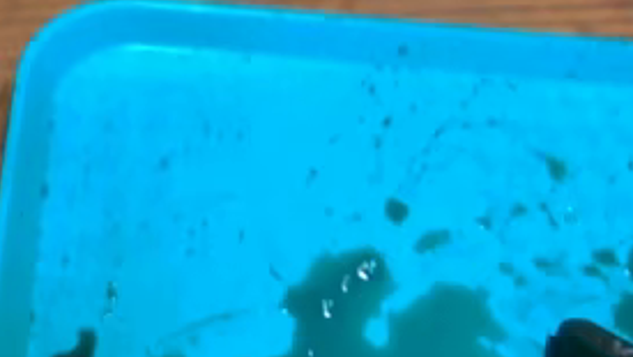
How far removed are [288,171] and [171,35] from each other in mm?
76

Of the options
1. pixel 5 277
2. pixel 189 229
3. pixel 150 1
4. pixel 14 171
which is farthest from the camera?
pixel 150 1

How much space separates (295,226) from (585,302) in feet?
0.345

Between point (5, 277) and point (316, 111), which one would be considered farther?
point (316, 111)

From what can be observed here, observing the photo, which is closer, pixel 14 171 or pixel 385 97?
pixel 14 171

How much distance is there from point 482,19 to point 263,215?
168 mm

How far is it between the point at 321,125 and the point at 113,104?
0.270ft

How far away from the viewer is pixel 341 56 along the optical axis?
32.5cm

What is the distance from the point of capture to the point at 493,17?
0.378 meters

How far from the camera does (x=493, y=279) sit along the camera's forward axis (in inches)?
11.19

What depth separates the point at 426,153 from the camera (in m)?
0.310

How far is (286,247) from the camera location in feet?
0.876

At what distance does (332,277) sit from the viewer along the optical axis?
10.44 inches

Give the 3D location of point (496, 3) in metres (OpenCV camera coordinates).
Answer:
(0.088, -0.088, 0.385)

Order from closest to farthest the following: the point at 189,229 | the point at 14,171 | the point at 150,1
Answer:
the point at 14,171
the point at 189,229
the point at 150,1

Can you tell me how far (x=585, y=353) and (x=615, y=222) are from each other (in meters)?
0.236

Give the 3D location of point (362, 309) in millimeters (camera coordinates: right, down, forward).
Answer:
(14, 43, 262)

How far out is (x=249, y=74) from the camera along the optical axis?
0.308m

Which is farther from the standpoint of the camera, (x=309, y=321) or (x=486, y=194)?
(x=486, y=194)

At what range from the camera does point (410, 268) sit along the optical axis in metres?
0.277

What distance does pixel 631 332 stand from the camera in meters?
0.288

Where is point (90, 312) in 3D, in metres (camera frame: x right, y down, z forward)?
(-0.071, 0.042, 0.232)

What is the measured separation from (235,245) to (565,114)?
16.7 cm
